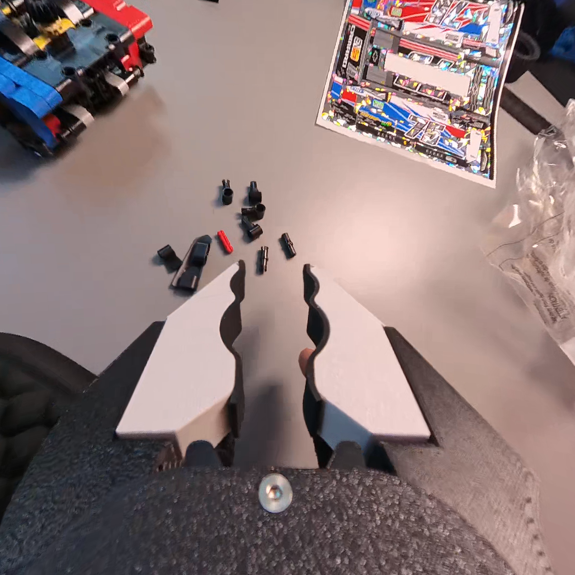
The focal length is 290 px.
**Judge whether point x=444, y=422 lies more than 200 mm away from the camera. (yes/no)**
No

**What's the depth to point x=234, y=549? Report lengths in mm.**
42 mm

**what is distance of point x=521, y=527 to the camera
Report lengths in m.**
0.050 m

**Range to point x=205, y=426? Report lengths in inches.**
2.5 in

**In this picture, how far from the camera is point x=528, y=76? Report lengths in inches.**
12.4 in

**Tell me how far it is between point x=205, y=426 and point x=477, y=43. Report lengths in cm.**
39.3 cm

